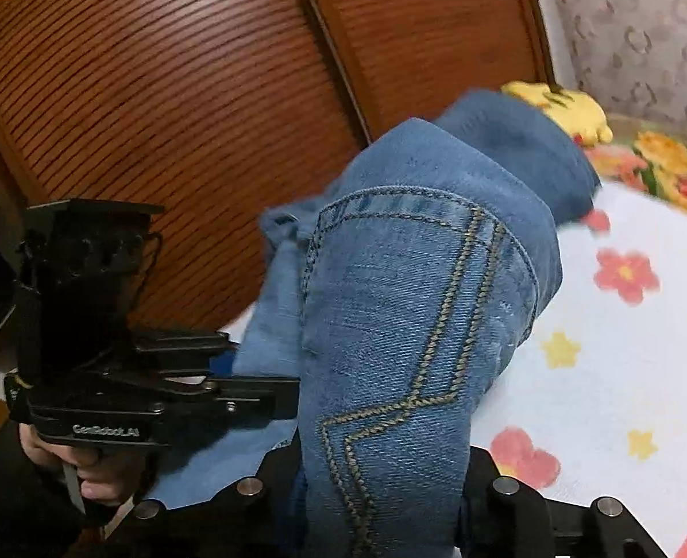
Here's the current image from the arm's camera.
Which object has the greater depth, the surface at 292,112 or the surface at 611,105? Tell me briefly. The surface at 611,105, by depth.
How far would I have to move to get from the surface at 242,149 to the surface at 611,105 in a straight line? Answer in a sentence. It's about 2.090 m.
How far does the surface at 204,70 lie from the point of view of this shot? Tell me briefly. Around 0.517 m.
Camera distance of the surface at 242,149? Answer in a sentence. It's roughly 0.605 m from the lens.
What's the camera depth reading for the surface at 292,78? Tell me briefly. About 0.595 m from the camera.
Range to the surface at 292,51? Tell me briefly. Roughly 0.572 m from the viewpoint.
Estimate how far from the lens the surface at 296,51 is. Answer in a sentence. The depth is 0.576 m.
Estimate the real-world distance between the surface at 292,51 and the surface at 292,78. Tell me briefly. ~0.056 m
